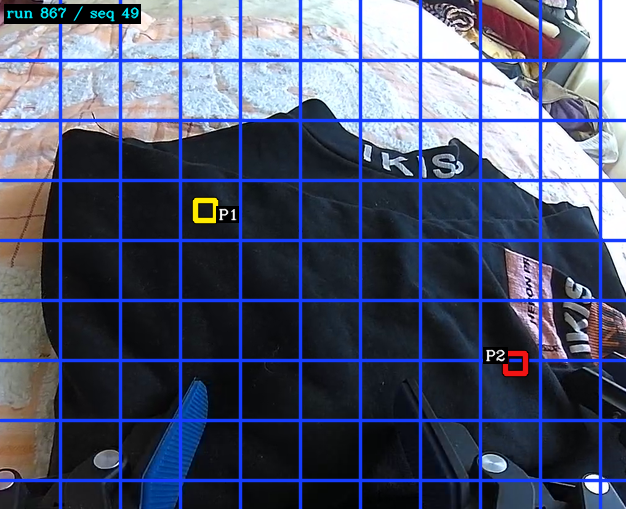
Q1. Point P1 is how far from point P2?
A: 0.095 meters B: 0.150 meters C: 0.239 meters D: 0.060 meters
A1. B: 0.150 meters

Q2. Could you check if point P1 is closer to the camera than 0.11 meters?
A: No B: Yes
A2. A: No

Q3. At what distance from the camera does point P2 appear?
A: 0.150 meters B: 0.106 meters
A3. A: 0.150 meters

